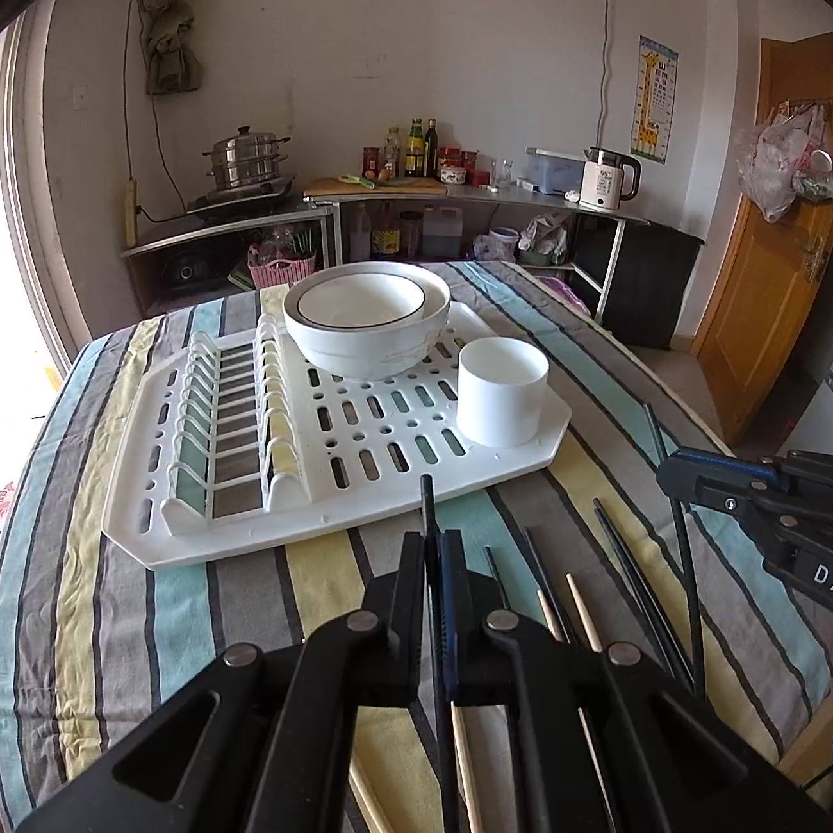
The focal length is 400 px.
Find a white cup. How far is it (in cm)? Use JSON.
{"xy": [502, 391], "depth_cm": 26.5}
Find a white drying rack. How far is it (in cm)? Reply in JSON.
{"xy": [370, 505], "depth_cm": 25.9}
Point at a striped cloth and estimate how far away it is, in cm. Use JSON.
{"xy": [242, 608], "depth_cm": 21.0}
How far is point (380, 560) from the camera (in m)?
0.24
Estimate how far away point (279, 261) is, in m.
1.09
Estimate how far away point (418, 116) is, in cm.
115.5
